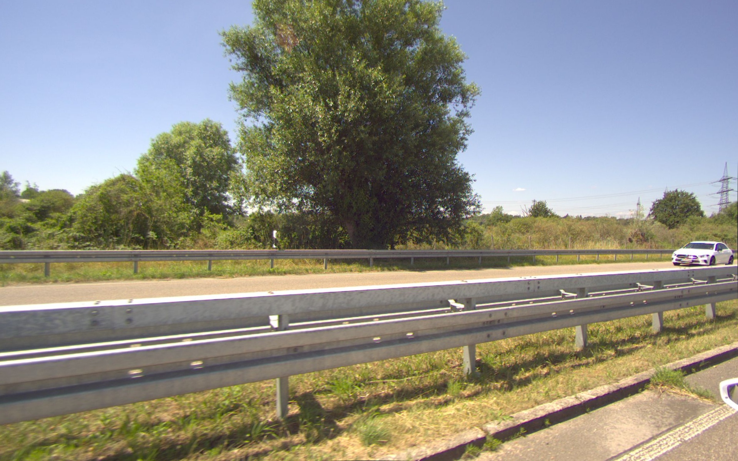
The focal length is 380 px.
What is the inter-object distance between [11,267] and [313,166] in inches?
450

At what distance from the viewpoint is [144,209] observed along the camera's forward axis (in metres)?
14.6

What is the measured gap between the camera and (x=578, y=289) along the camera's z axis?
490cm

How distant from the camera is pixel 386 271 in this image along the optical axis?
517 inches

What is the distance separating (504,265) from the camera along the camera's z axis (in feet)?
53.9

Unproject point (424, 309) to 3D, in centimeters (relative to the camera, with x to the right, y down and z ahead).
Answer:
(56, 78, 404)

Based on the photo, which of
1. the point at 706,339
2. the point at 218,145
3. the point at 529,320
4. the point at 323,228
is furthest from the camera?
the point at 218,145

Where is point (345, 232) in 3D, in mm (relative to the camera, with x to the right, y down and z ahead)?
(-1379, -43, 19831)

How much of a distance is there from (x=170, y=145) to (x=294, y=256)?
20.3 metres

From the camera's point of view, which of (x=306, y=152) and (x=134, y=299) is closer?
(x=134, y=299)

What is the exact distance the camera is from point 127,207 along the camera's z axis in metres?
14.2

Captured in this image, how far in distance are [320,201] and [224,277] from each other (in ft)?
23.5

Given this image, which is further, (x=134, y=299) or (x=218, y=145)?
(x=218, y=145)

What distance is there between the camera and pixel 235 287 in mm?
9355

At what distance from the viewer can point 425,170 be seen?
58.7 feet

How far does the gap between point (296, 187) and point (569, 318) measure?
1606 centimetres

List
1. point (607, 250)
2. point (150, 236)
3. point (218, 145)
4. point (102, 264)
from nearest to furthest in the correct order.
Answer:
point (102, 264) → point (150, 236) → point (607, 250) → point (218, 145)

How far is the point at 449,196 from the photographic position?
19.7 m

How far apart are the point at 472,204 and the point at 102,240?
57.2 feet

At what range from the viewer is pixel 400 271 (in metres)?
13.4

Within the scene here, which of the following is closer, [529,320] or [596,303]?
[529,320]

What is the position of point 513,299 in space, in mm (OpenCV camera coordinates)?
(1782, 798, 4756)

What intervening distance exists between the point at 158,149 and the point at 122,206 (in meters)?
16.2
